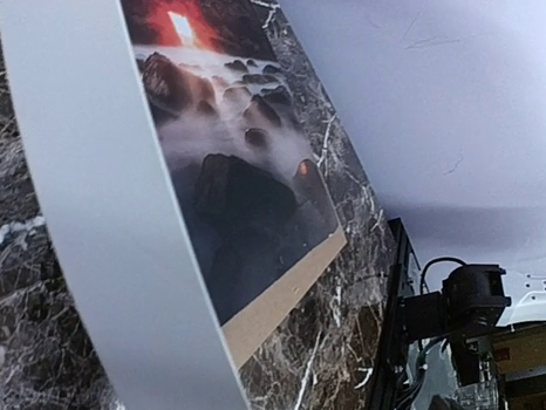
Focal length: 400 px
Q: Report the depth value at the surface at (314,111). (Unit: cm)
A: Close to 49.2 cm.
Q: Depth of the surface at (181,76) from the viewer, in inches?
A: The depth is 10.9 in.
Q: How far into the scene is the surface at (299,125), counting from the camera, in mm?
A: About 420 mm from the camera.
